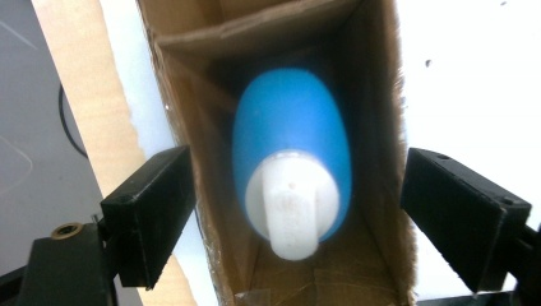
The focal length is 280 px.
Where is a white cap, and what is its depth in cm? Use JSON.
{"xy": [291, 190], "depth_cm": 7.0}
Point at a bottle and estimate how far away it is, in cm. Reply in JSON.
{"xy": [291, 161], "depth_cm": 7.6}
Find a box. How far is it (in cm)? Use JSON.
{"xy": [220, 40], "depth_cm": 12.3}
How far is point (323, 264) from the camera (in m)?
0.183
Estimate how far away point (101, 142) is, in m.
0.319
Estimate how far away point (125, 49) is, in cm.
28.7
